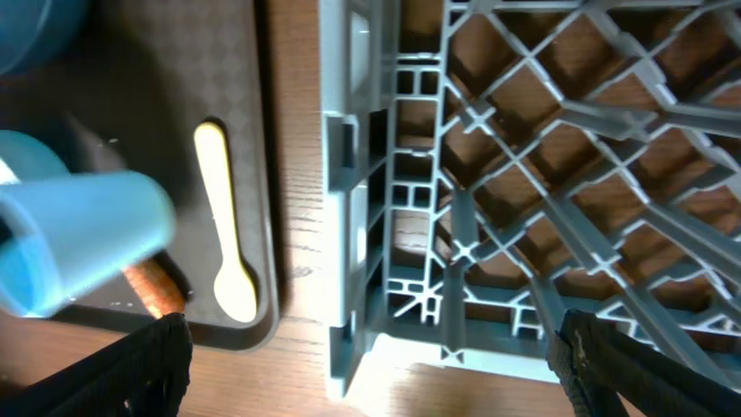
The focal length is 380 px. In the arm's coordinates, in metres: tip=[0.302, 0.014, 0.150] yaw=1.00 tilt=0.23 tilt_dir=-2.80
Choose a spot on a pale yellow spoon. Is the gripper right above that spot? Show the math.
Pale yellow spoon: pixel (214, 198)
Where the gripper would land: (412, 198)
Error right in the picture ≈ -0.141 m
Error up in the picture ≈ -0.010 m
Picture right, in the arm's axes = (cos(yaw), sin(yaw)) = (cos(1.00), sin(1.00)) = (0.540, 0.841)
Picture up, in the arm's axes = (-sin(yaw), cos(yaw)) = (-0.841, 0.540)
Move = error right · picture right + error up · picture up = -0.141 · (0.540, 0.841) + (-0.010) · (-0.841, 0.540) = (-0.068, -0.124) m
Target = tip + move = (0.302, 0.014) + (-0.068, -0.124) = (0.234, -0.110) m
Distance to move = √((-0.068)² + (-0.124)²) = 0.141 m
Lined up (within 0.02 m)? 0.141 ≥ 0.02, so no
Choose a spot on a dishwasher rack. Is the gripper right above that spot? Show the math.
Dishwasher rack: pixel (360, 232)
Where the gripper would land: (412, 198)
Error right in the picture ≈ -0.021 m
Error up in the picture ≈ -0.003 m
Picture right, in the arm's axes = (cos(yaw), sin(yaw)) = (cos(1.00), sin(1.00)) = (0.540, 0.841)
Picture up, in the arm's axes = (-sin(yaw), cos(yaw)) = (-0.841, 0.540)
Move = error right · picture right + error up · picture up = -0.021 · (0.540, 0.841) + (-0.003) · (-0.841, 0.540) = (-0.009, -0.019) m
Target = tip + move = (0.302, 0.014) + (-0.009, -0.019) = (0.293, -0.005) m
Distance to move = √((-0.009)² + (-0.019)²) = 0.021 m
Lined up (within 0.02 m)? 0.021 ≥ 0.02, so no
